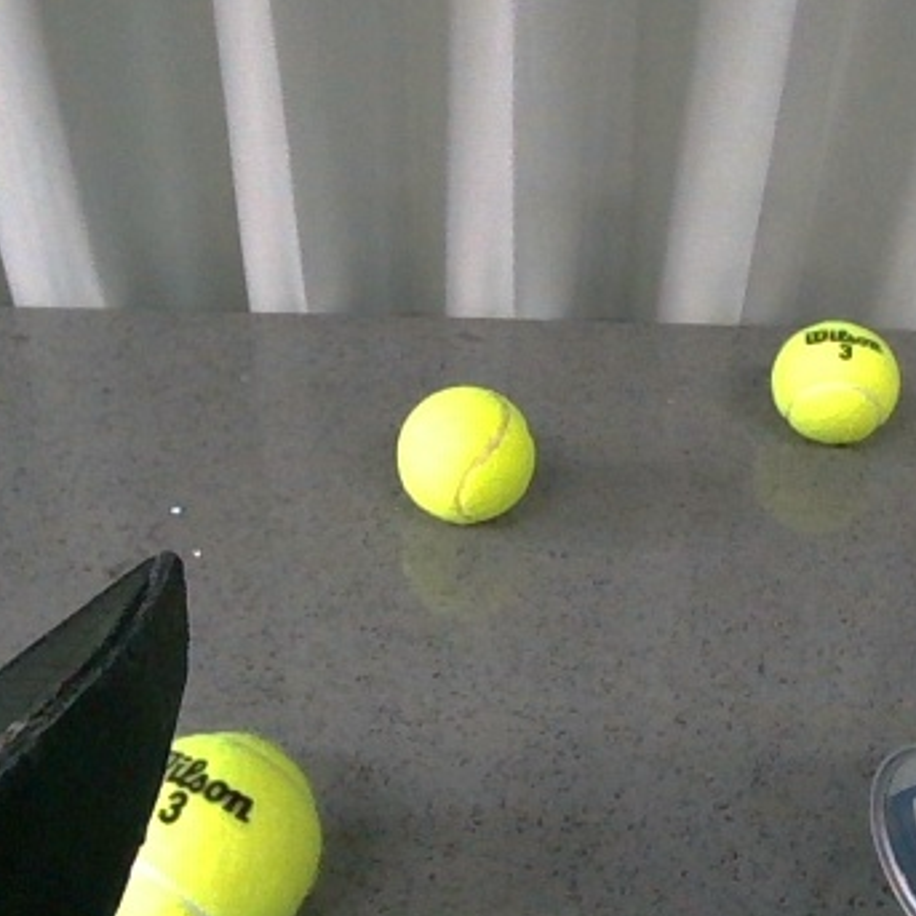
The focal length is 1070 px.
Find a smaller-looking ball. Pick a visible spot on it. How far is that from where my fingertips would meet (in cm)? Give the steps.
Where the fingertips would meet: at (610, 600), depth ~ 10.2 cm
Smaller-looking ball: at (834, 367), depth ~ 57.3 cm
Forward = object depth - fingertip depth = 57.3 - 10.2 = 47.1 cm
Right of the fingertips ~ 16.2 cm
Down from the fingertips ~ -2.6 cm
Distance = sqrt(forward**2 + right**2 + down**2) = sqrt(47.1**2 + 16.2**2 + (-2.6)**2) = 49.9 cm
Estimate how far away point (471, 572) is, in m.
0.502
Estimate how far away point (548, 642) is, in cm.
46.5
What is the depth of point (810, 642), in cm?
47.2
